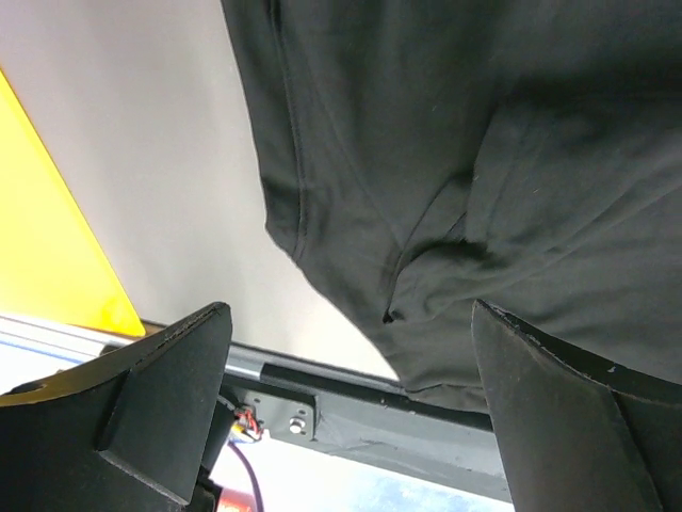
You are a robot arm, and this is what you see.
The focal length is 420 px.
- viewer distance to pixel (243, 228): 0.235 m
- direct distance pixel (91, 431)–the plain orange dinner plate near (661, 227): no plain orange dinner plate visible
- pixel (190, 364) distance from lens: 0.113 m
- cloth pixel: (448, 160)
